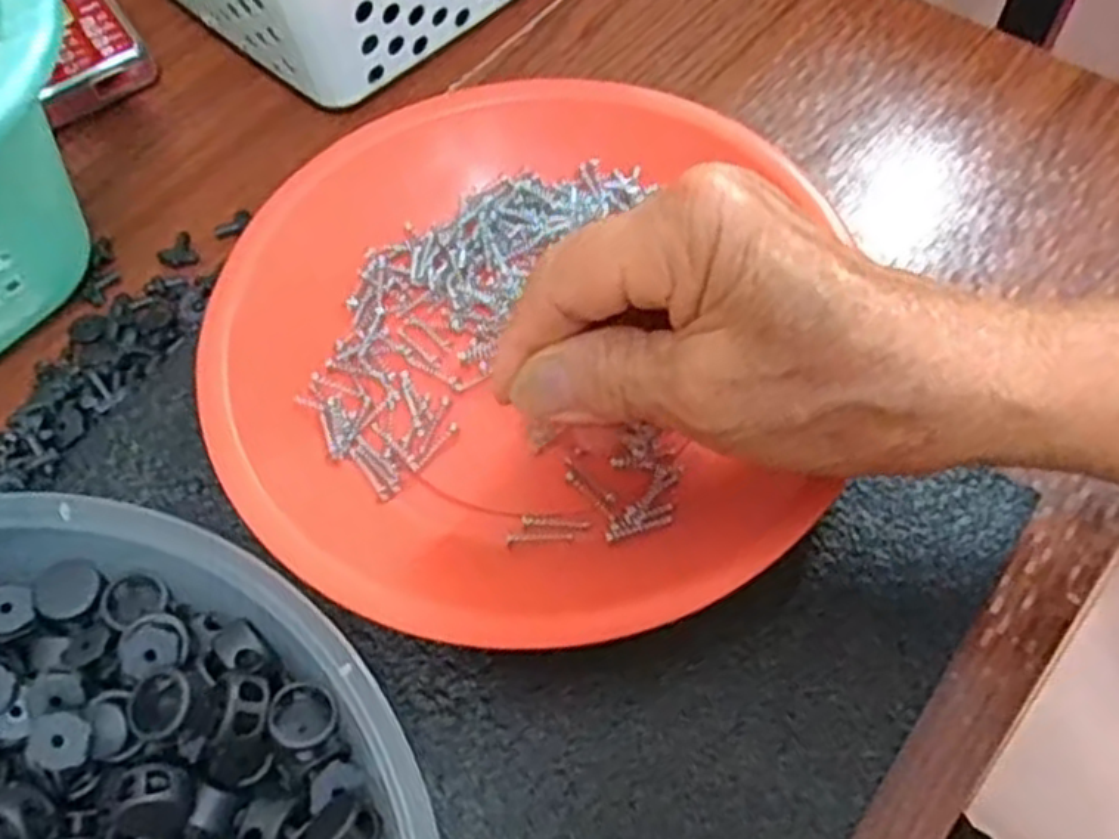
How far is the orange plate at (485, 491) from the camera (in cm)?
29.4
